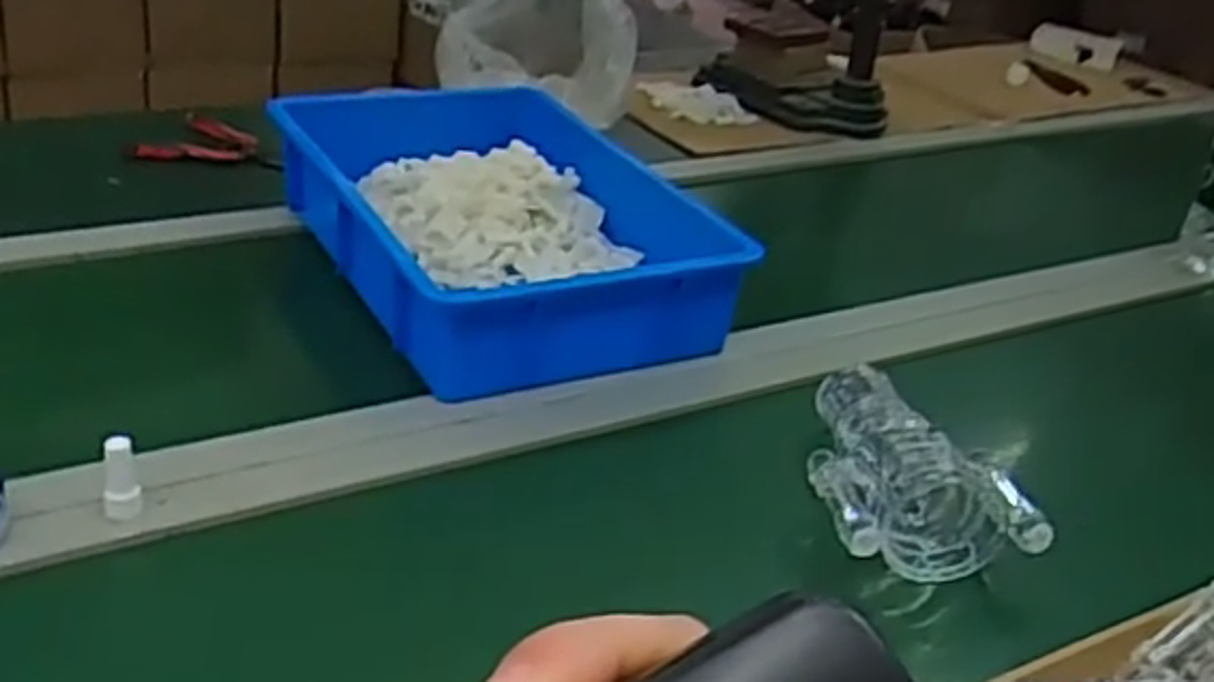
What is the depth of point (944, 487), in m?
0.799
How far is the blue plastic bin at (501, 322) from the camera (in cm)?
104.4
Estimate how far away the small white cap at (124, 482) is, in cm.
71.3
